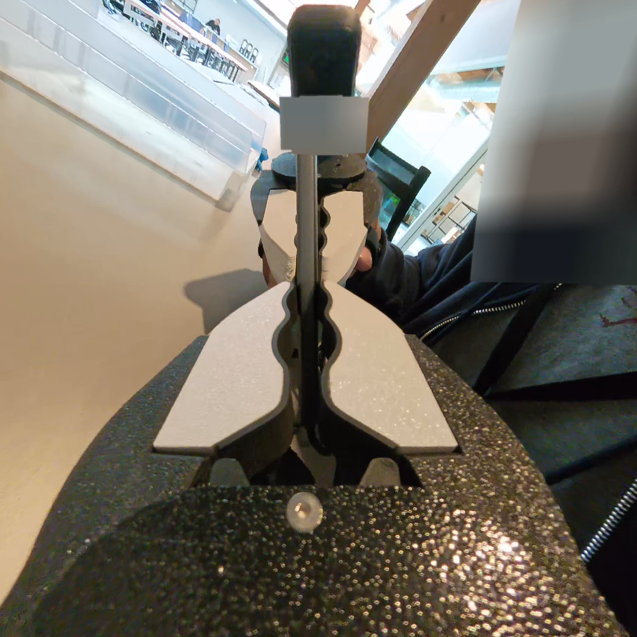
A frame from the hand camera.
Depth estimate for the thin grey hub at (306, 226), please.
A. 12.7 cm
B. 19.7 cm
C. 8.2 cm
A
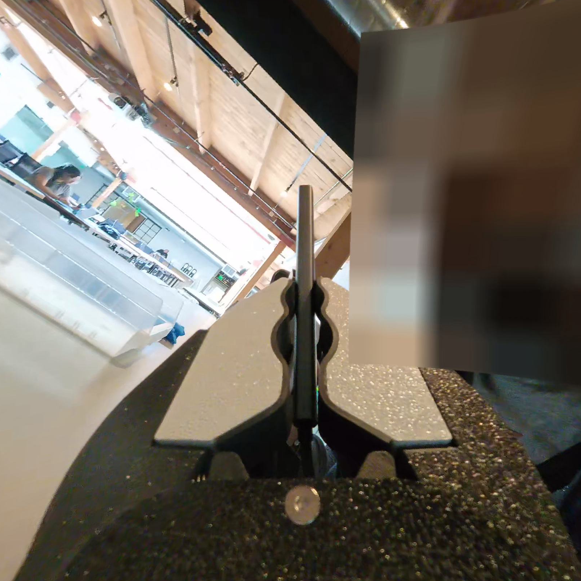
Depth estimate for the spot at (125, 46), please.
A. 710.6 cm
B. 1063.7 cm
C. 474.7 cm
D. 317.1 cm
C
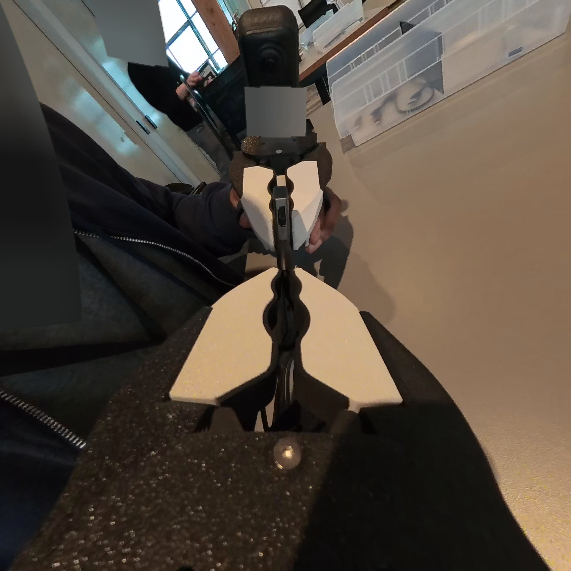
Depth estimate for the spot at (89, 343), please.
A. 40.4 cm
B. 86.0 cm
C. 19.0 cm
C
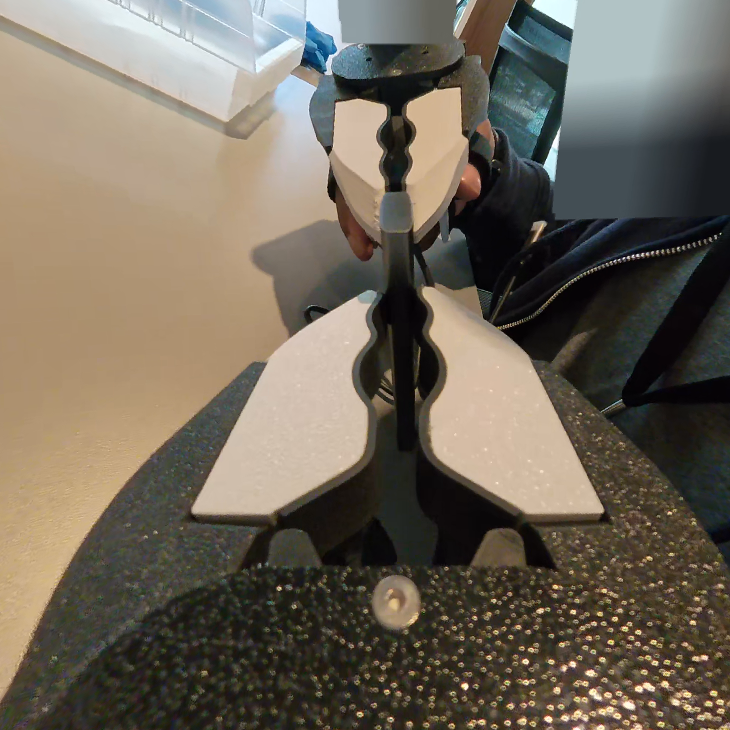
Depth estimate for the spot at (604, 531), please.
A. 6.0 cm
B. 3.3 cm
A
